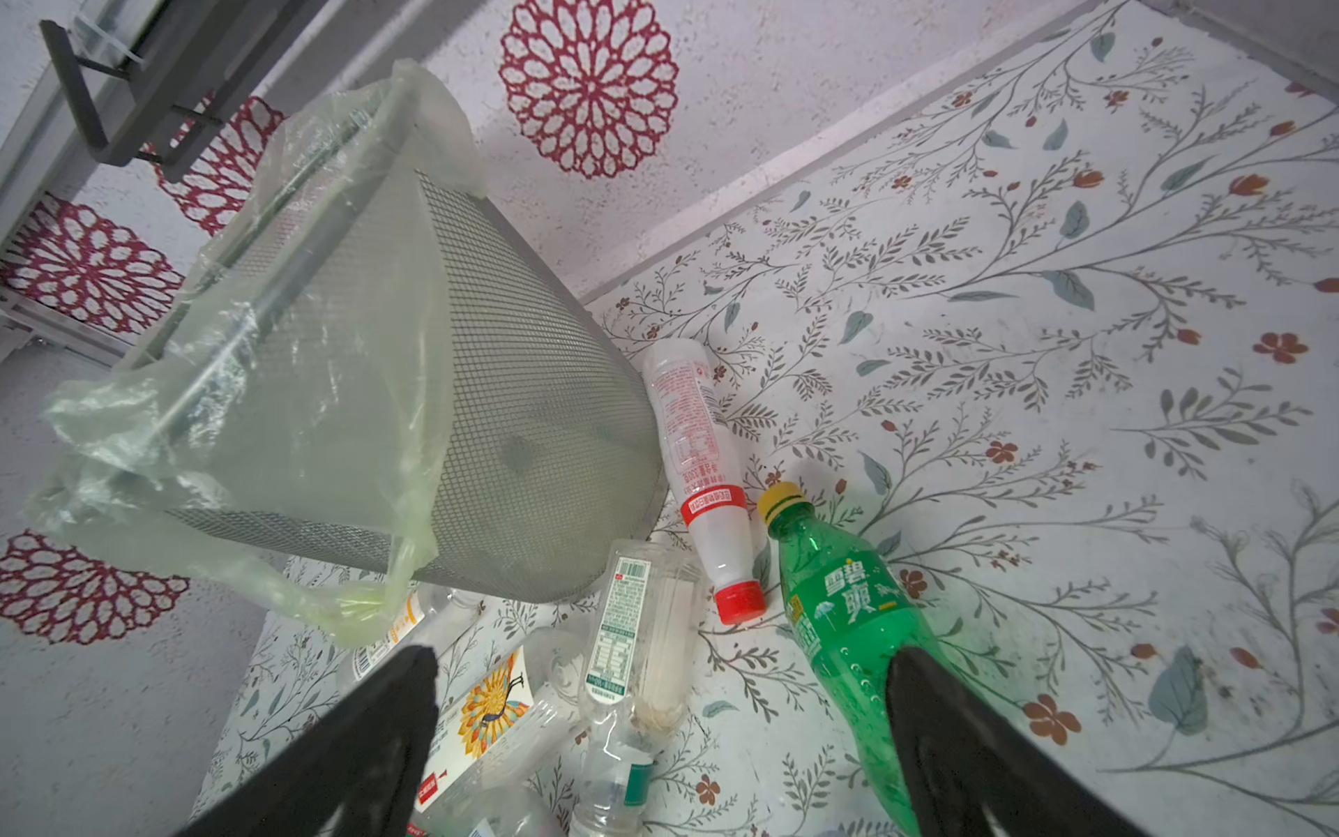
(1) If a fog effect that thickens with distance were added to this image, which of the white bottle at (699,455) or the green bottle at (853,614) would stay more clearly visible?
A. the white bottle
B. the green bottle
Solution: B
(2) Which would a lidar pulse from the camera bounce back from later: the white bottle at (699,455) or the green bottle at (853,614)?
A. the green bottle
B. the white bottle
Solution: B
